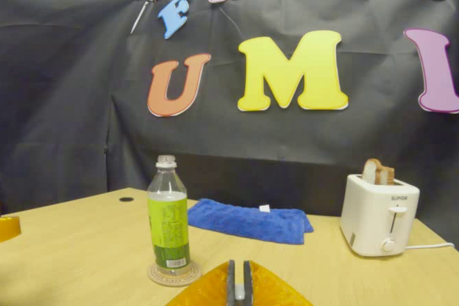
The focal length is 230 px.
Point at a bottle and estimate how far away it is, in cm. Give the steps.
Location: (168, 196)
Edges: (149, 216), (187, 214)
Apparent size = √((187 - 149)² + (216 - 214)²) = 38 px
Actual size ≈ 5.3 cm
Depth = focal length × actual size / apparent size = 230 × 5.3 / 38 = 32.1 cm
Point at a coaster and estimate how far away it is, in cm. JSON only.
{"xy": [165, 279], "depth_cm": 30.7}
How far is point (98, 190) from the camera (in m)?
1.092
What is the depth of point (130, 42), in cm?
106.0
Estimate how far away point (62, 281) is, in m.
0.245
